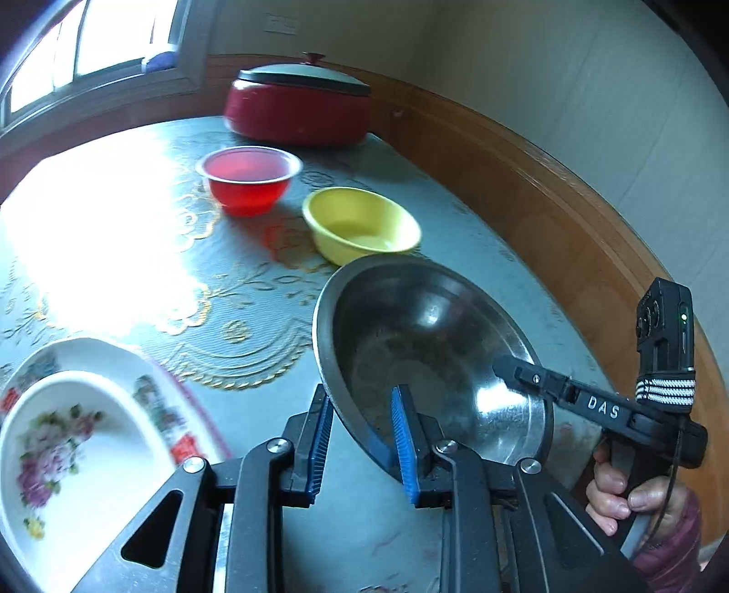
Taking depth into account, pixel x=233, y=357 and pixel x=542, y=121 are 125.5 centimeters apart.
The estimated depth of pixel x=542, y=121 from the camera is 72.5 centimeters.
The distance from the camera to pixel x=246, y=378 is 17.5 centimeters.
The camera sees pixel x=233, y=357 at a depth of 18.0 centimeters.
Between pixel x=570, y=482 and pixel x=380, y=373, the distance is 22.8 centimeters.
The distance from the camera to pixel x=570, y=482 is 18.2 centimeters.
